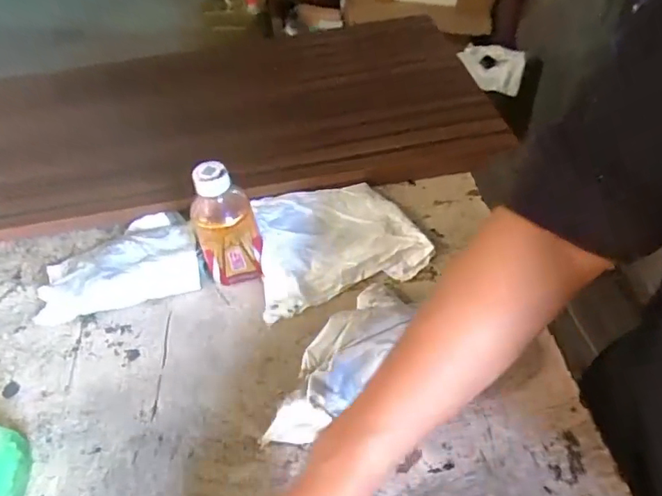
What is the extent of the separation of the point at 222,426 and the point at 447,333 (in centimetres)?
22.7

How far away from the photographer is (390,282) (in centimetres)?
51.8

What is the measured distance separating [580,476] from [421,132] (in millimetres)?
417

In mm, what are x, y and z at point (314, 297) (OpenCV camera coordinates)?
(-17, 51, 506)

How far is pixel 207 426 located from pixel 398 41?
743mm

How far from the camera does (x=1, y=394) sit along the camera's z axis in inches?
18.21

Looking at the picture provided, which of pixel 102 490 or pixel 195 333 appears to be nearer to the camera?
pixel 102 490

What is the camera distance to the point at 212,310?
1.673 feet

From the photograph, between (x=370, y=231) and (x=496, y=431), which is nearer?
(x=496, y=431)

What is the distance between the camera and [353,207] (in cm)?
56.8

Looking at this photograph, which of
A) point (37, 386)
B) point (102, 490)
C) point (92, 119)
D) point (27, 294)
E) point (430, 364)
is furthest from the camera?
point (92, 119)

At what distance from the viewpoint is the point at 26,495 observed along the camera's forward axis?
0.401 metres

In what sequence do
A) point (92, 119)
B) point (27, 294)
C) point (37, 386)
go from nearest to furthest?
1. point (37, 386)
2. point (27, 294)
3. point (92, 119)

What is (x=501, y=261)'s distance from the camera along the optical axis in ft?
1.003

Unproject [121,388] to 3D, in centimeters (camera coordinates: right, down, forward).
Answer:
(-19.2, 12.9, 45.6)

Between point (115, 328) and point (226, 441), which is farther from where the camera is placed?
point (115, 328)

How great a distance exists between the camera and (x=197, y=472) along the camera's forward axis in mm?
401

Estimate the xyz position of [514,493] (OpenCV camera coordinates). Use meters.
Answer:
(0.139, 0.187, 0.378)

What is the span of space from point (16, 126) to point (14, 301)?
31.4 cm

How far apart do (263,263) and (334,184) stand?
151 millimetres

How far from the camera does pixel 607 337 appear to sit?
1.982ft

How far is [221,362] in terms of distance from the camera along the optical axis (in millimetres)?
464

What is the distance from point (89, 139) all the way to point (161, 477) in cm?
55.5
